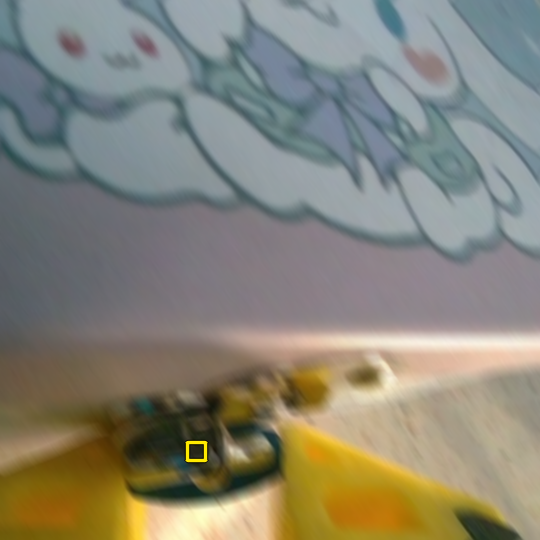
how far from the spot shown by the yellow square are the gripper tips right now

22 mm

